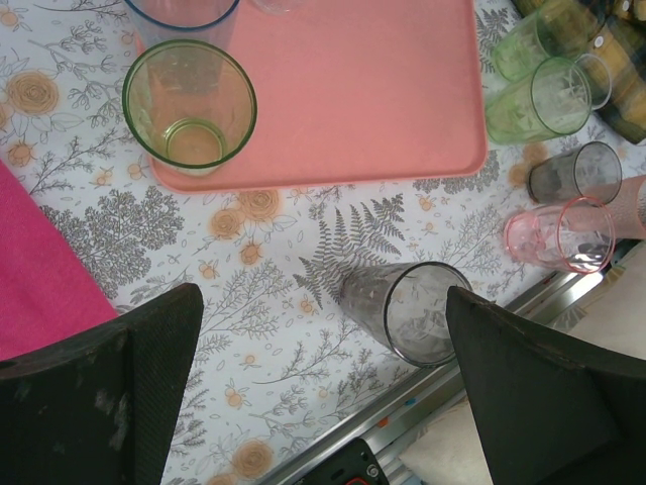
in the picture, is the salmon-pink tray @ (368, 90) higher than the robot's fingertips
Yes
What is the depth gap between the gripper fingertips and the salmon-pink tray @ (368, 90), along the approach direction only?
Approximately 334 millimeters
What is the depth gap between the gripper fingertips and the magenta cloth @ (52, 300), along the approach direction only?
Approximately 93 millimeters
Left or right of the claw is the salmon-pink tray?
Right
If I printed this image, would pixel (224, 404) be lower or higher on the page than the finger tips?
Lower
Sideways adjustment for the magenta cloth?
229 millimeters to the left
